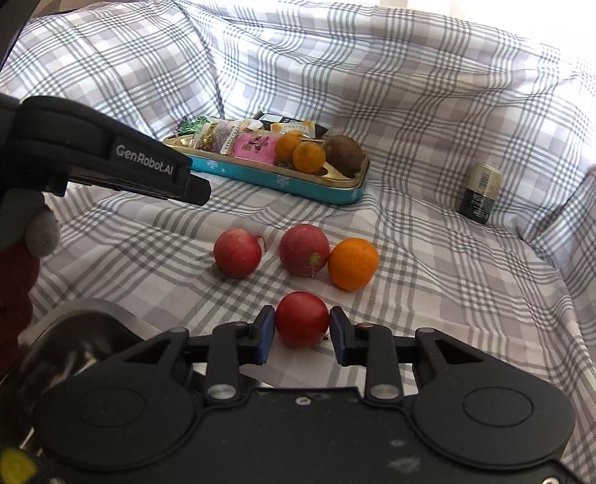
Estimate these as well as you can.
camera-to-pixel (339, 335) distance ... 0.107 m
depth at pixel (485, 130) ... 0.353 m
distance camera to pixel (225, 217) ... 0.247 m
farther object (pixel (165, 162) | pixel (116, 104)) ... pixel (116, 104)
